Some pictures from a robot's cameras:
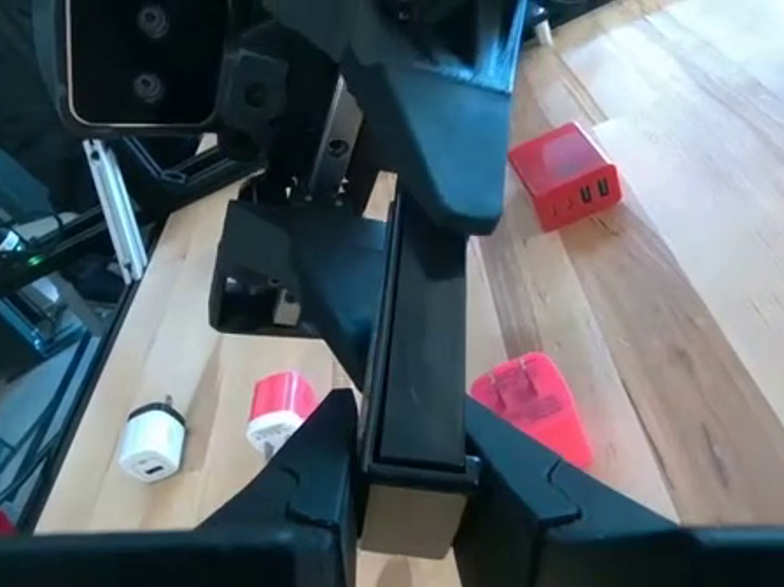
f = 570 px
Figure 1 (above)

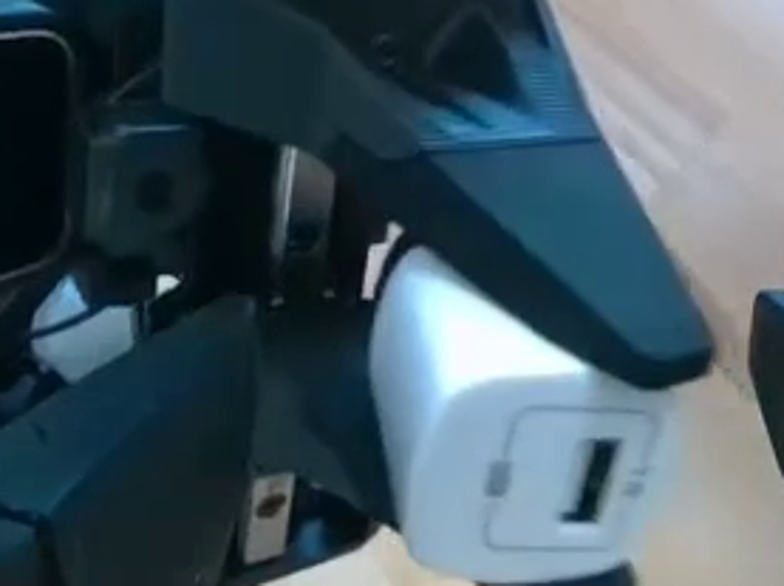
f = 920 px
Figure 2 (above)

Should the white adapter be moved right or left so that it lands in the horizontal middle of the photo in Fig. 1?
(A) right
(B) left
(A) right
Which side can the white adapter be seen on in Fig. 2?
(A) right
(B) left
(A) right
